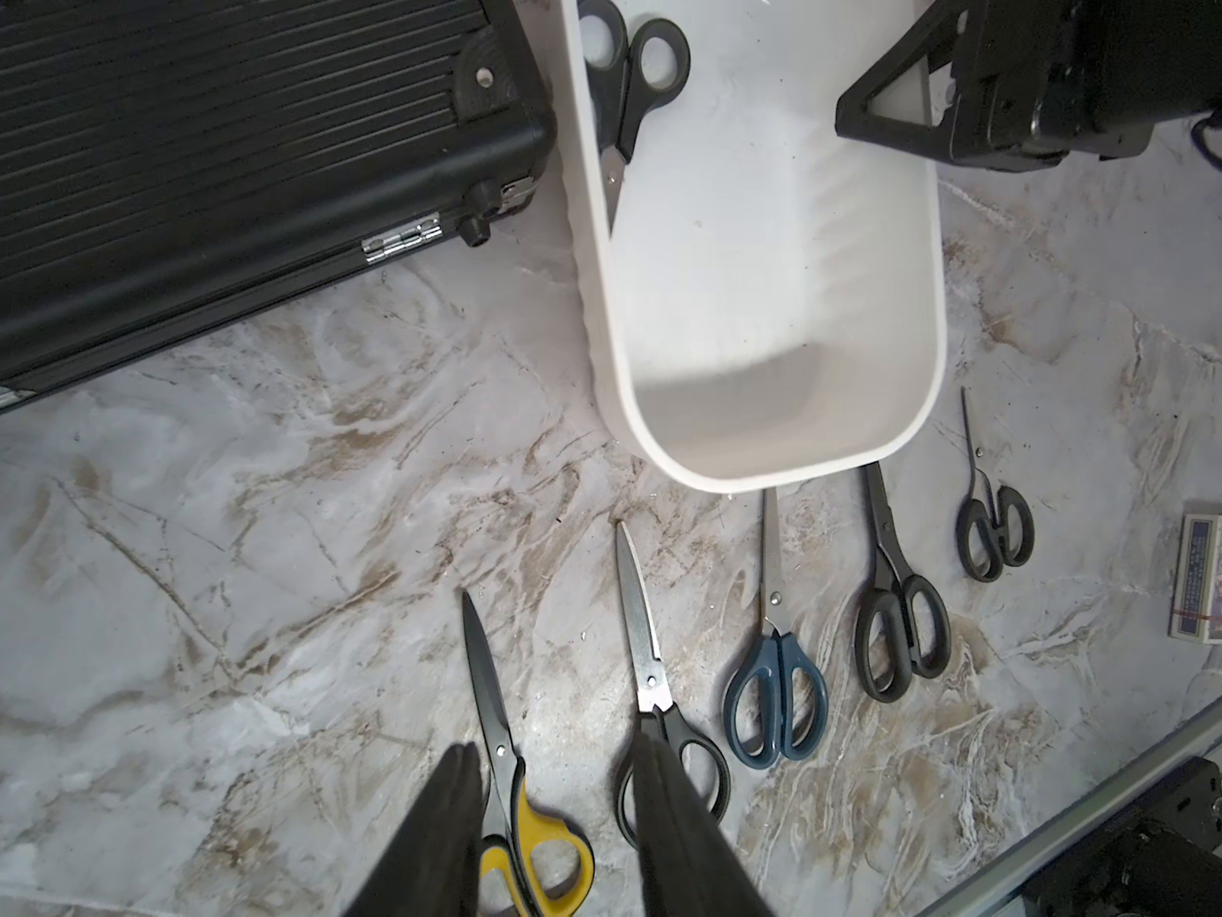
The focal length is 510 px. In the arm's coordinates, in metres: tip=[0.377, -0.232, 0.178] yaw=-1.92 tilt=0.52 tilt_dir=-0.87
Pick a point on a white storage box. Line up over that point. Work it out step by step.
White storage box: at (761, 288)
Spot straight below the gripper: (471, 576)
Error right in the image ≈ 0.155 m
Error up in the image ≈ 0.139 m
Image right, in the arm's axes = (cos(yaw), sin(yaw)) = (cos(-1.92), sin(-1.92)) = (-0.342, -0.940)
Image up, in the arm's axes = (-sin(yaw), cos(yaw)) = (0.940, -0.342)
Move = error right * image right + error up * image up = 0.155 * (-0.342, -0.940) + 0.139 * (0.940, -0.342) = (0.078, -0.193) m
Goal = tip + move = (0.377, -0.232) + (0.078, -0.193) = (0.455, -0.425) m
Distance to move = sqrt(0.078^2 + (-0.193)^2) = 0.208 m
Lined up before moving (within 0.02 m)? 0.208 >= 0.02, so no
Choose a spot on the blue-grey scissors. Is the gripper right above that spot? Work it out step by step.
Blue-grey scissors: at (776, 657)
Spot straight below the gripper: (471, 576)
Error right in the image ≈ 0.167 m
Error up in the image ≈ -0.051 m
Image right, in the arm's axes = (cos(yaw), sin(yaw)) = (cos(-1.92), sin(-1.92)) = (-0.342, -0.940)
Image up, in the arm's axes = (-sin(yaw), cos(yaw)) = (0.940, -0.342)
Move = error right * image right + error up * image up = 0.167 * (-0.342, -0.940) + (-0.051) * (0.940, -0.342) = (-0.105, -0.140) m
Goal = tip + move = (0.377, -0.232) + (-0.105, -0.140) = (0.272, -0.372) m
Distance to move = sqrt((-0.105)^2 + (-0.140)^2) = 0.175 m
Lined up (within 0.02 m)? 0.175 >= 0.02, so no
